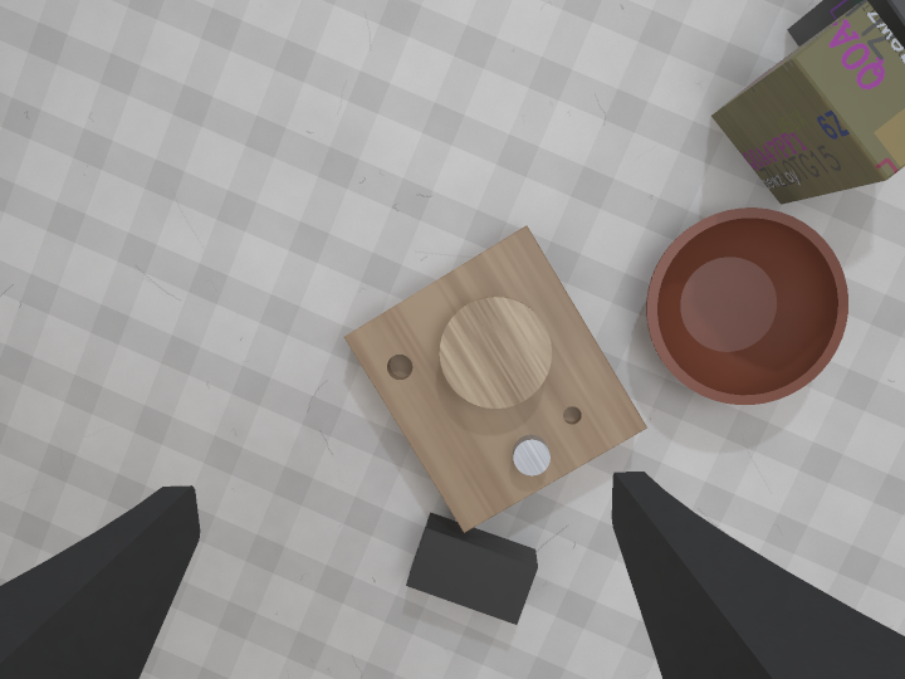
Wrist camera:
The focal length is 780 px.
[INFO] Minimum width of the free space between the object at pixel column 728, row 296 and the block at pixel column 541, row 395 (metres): 0.019 m
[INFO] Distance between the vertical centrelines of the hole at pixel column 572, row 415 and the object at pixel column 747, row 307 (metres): 0.084 m
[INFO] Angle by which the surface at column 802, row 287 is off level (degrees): 51 degrees
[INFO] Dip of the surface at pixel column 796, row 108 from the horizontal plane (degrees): 90 degrees
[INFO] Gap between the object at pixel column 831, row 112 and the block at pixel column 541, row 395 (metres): 0.094 m
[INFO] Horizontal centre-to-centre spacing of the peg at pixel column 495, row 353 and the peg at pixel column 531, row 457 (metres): 0.047 m
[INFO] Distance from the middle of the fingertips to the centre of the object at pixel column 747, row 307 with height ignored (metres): 0.126 m
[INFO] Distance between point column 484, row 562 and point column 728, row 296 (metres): 0.159 m
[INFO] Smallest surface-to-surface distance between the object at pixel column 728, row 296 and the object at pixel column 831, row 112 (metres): 0.008 m
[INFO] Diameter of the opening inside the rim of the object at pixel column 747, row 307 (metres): 0.073 m
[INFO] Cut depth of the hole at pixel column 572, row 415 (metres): 0.006 m
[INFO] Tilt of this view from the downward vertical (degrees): 6 degrees
